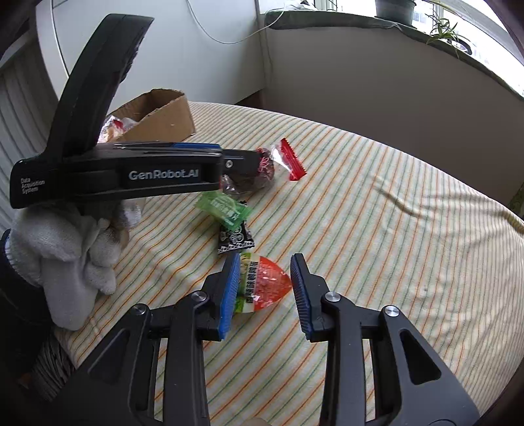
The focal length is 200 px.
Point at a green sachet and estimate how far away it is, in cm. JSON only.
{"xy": [224, 208], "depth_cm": 15.9}
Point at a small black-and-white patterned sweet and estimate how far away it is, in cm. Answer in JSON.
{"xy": [236, 239], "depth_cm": 15.4}
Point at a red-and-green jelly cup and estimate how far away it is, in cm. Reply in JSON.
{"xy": [265, 285], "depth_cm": 12.2}
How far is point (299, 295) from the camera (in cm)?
8.8
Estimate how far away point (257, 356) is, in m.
0.103
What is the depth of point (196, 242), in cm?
16.2
